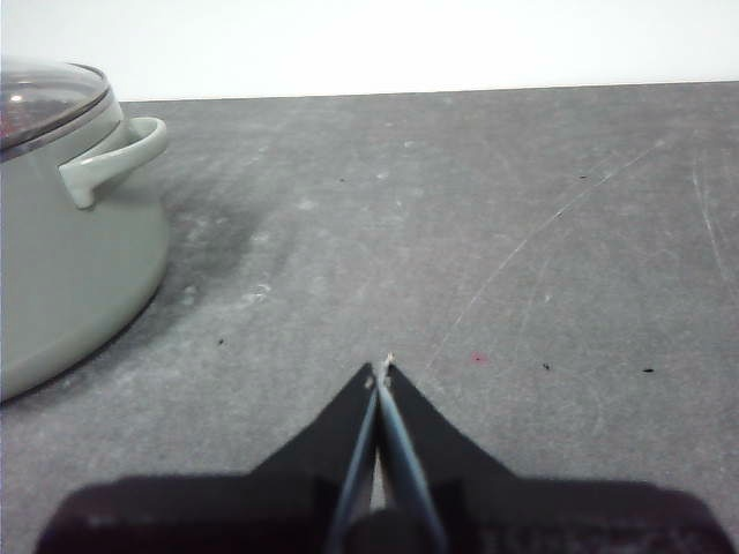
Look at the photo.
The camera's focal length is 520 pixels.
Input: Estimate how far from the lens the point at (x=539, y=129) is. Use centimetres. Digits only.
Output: 57.9
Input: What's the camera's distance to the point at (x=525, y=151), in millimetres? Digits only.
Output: 534
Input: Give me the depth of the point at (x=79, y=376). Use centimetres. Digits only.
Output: 31.0
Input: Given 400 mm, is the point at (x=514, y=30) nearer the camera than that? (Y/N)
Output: N.
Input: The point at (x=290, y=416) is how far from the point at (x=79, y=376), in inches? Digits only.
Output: 5.4
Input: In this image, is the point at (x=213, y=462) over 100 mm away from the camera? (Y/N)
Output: Y.
